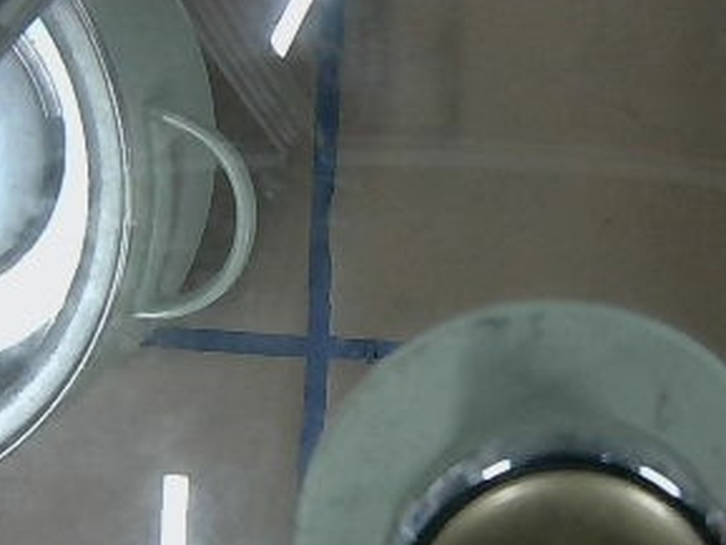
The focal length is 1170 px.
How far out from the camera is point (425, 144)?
1.445ft

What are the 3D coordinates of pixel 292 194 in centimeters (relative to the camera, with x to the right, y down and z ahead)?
(-2.6, -3.0, 44.8)

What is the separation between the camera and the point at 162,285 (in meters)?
0.435

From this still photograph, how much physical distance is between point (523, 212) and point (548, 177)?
2.0 centimetres

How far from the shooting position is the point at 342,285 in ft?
1.639

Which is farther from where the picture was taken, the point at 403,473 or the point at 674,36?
the point at 674,36

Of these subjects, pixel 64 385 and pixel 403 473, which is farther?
pixel 64 385

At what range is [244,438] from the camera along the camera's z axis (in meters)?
0.474

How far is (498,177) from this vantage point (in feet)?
1.511

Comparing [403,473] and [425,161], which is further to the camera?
[425,161]

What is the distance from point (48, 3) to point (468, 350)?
9.2 cm

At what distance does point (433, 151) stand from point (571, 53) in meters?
0.064

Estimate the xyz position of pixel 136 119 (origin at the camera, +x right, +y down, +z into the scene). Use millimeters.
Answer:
(-68, -47, 361)

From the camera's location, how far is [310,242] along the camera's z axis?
491 millimetres

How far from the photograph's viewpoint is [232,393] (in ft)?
1.578

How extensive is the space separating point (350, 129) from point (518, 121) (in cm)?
6.7

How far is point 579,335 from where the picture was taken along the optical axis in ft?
0.508

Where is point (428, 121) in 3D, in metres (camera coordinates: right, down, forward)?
(0.025, -0.057, 0.437)

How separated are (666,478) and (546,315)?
0.030m

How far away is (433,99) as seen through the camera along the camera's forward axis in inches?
17.01

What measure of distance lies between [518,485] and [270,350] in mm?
388
